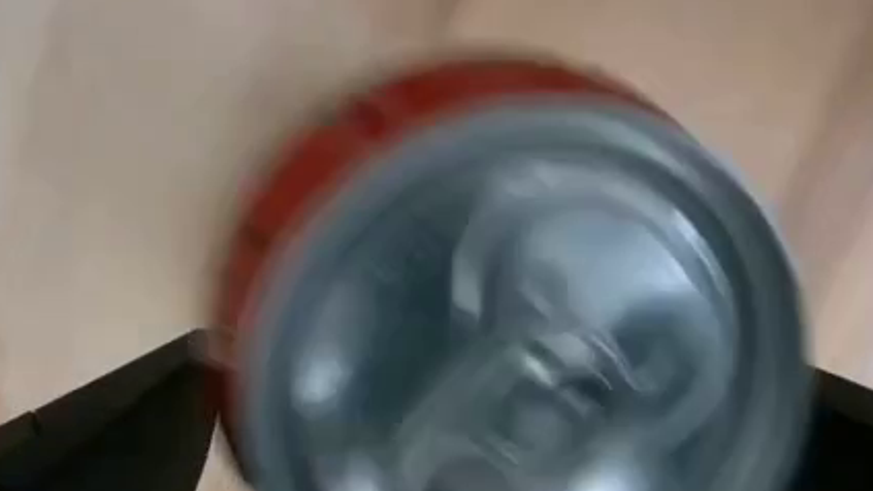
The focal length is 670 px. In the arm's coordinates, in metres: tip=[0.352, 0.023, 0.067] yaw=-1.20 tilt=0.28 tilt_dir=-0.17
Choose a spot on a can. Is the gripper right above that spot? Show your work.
Can: at (510, 304)
Going straight down, the gripper lands at: (462, 349)
Offset right in the image ≈ -0.002 m
Offset up in the image ≈ 0.015 m
Image right, in the arm's axes = (cos(yaw), sin(yaw)) = (cos(-1.20), sin(-1.20)) = (0.362, -0.932)
Image up, in the arm's axes = (-sin(yaw), cos(yaw)) = (0.932, 0.362)
Move = offset right * image right + offset up * image up = -0.002 * (0.362, -0.932) + 0.015 * (0.932, 0.362) = (0.013, 0.007) m
Target = tip + move = (0.352, 0.023) + (0.013, 0.007) = (0.365, 0.030) m
Distance to move = sqrt(0.013^2 + 0.007^2) = 0.015 m
Lined up (within 0.02 m)? 0.015 < 0.02, so yes
